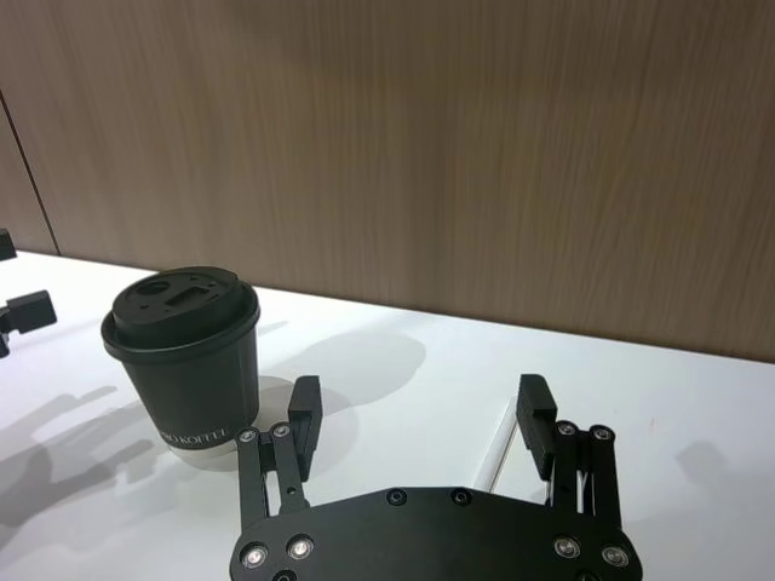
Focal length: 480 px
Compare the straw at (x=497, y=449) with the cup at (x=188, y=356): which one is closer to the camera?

the cup

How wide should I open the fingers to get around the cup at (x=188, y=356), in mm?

80 millimetres

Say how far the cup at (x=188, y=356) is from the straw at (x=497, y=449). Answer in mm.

201 millimetres

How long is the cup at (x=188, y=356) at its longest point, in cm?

11.3 centimetres

